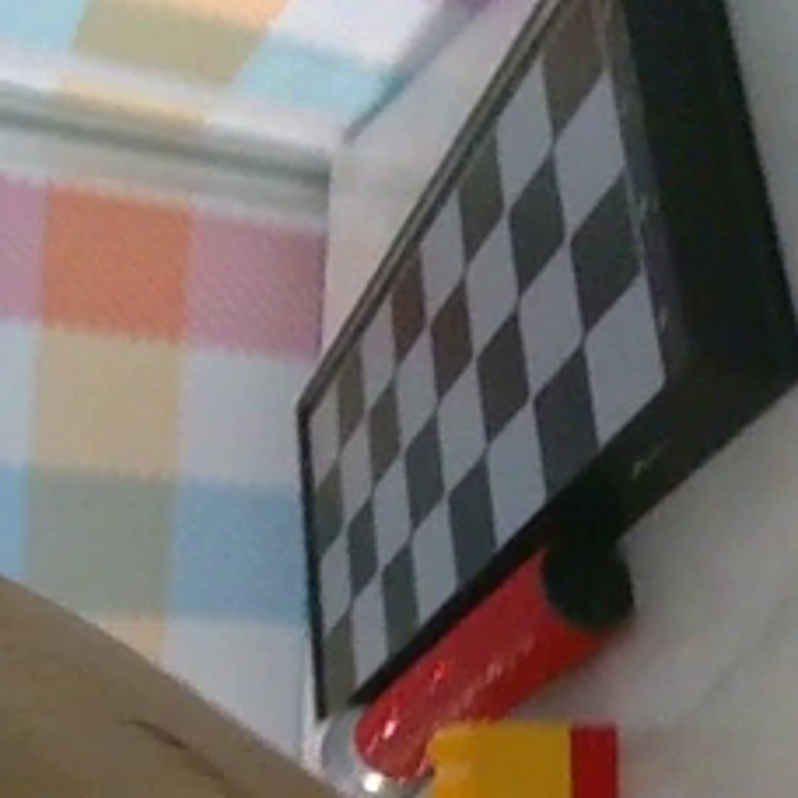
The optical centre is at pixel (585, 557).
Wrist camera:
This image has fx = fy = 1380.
Estimate the camera-relative 3D coordinates of the red cylinder. Units: inches. Axes: x right, y down, z forward.
[-0.2, 0.5, 18.9]

